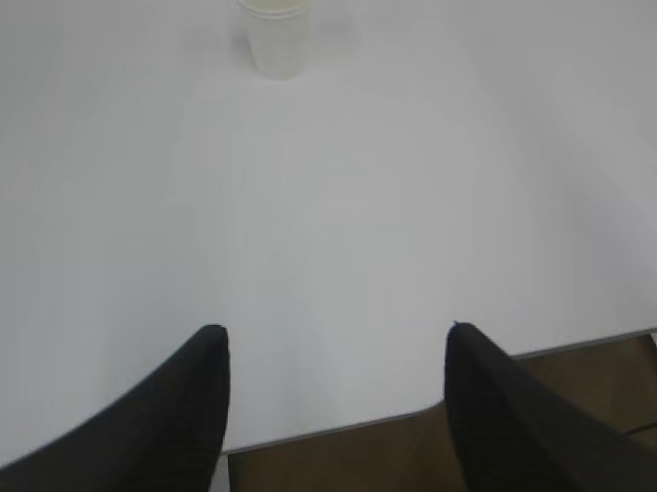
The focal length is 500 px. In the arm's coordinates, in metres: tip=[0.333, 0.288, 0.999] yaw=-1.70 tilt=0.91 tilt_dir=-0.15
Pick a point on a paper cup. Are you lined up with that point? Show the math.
Paper cup: at (275, 39)
Spot straight below the gripper: (324, 472)
Error right in the picture: about -0.049 m
Error up in the picture: about 0.361 m
Picture right, in the arm's axes = (cos(yaw), sin(yaw)) = (cos(-1.70), sin(-1.70)) = (-0.129, -0.992)
Picture up, in the arm's axes = (-sin(yaw), cos(yaw)) = (0.992, -0.129)
Move = error right * picture right + error up * picture up = -0.049 * (-0.129, -0.992) + 0.361 * (0.992, -0.129) = (0.364, 0.002) m
Goal = tip + move = (0.333, 0.288) + (0.364, 0.002) = (0.697, 0.290) m
Length of the move = sqrt(0.364^2 + 0.002^2) = 0.364 m
Lined up (within 0.02 m)? 0.364 >= 0.02, so no
